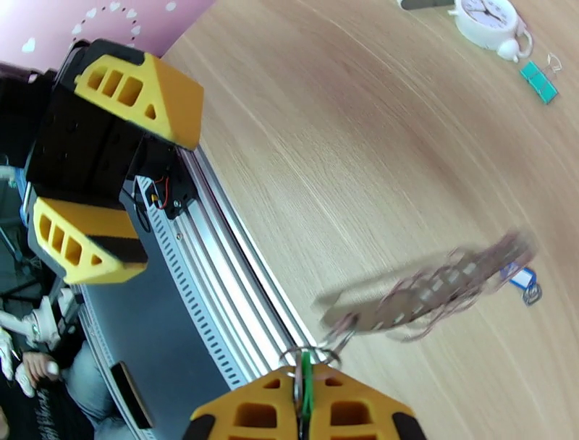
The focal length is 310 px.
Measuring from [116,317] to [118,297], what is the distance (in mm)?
49

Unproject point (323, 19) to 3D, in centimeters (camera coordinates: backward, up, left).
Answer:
(-36.1, 30.2, -3.4)

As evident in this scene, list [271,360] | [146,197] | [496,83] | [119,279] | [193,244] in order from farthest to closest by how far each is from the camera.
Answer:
[146,197]
[193,244]
[271,360]
[496,83]
[119,279]

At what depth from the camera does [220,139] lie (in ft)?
1.38

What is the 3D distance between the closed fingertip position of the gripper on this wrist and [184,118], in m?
0.09

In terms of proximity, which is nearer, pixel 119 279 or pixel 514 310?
pixel 119 279

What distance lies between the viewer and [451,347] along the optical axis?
285 millimetres

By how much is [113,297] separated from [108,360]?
6.71 inches

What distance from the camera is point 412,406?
29.5 centimetres

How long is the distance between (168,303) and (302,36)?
46.2cm

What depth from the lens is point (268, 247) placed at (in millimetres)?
380

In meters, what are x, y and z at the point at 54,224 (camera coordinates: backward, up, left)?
(-0.094, 0.001, 0.103)

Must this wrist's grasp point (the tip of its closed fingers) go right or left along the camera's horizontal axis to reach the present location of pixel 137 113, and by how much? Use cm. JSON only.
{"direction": "left", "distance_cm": 5.7}

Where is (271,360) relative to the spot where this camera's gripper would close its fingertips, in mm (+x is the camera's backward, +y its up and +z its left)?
(-285, -126, 41)

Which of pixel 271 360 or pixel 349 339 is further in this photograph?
pixel 271 360

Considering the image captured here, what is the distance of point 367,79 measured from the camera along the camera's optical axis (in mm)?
336

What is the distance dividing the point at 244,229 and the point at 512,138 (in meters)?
0.35

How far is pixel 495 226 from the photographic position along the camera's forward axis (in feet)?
0.90

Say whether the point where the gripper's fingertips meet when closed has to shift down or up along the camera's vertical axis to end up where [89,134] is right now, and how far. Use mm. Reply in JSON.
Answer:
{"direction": "up", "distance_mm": 96}

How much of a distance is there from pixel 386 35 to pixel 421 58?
0.197 feet

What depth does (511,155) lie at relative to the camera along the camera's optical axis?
0.872 ft

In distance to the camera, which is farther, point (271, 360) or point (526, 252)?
point (271, 360)

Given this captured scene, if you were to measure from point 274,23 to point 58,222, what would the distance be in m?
0.44

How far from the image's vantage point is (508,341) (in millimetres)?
258

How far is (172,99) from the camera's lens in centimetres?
8.8

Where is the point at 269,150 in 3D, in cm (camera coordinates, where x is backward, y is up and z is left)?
(-38.5, 9.9, 4.0)

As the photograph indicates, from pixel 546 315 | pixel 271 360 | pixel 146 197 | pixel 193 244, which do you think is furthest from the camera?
pixel 146 197
